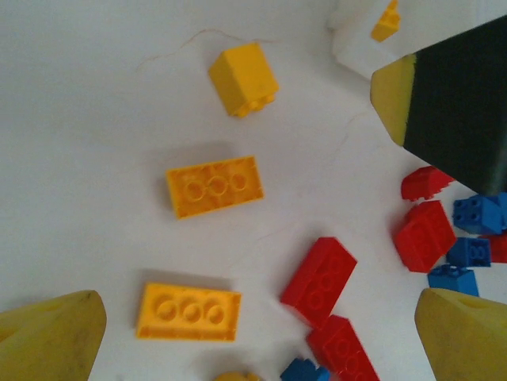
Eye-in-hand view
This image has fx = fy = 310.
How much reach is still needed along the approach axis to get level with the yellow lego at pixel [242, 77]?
157mm

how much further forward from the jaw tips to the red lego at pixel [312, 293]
105mm

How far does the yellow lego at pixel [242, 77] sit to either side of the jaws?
left 11mm

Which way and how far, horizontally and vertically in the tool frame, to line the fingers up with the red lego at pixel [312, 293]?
right 41mm / down 96mm

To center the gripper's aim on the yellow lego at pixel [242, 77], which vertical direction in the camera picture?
up

